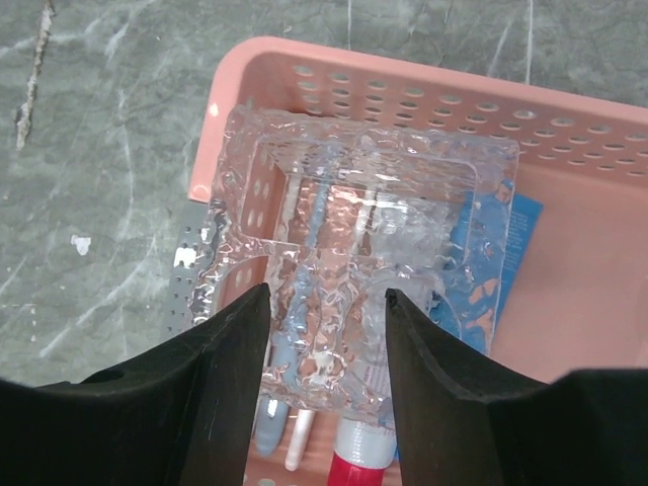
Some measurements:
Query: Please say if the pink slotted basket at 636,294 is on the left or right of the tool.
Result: Confirmed: right.
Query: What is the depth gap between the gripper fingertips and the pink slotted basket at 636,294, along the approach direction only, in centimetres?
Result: 4.9cm from the fingertips.
